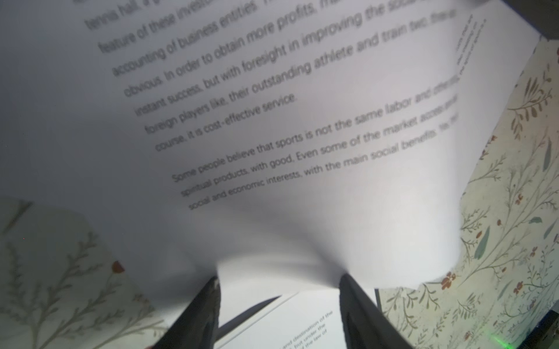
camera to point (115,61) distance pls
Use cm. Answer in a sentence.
I'd estimate 6.5cm.
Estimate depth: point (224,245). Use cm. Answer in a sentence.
The depth is 9.6cm.
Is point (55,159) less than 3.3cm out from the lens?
nope
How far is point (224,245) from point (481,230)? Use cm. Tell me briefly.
Somewhere around 23.1cm.
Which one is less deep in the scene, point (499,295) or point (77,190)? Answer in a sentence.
The nearer one is point (77,190).
